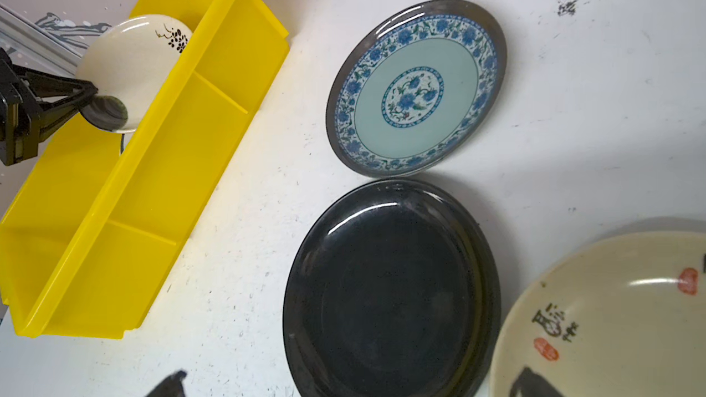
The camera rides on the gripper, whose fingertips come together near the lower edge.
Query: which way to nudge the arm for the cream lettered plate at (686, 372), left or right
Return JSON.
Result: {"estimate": "right"}
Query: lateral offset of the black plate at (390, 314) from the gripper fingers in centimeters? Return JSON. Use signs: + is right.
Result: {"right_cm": 2.3}
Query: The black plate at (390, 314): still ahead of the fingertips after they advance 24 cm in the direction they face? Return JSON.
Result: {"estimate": false}
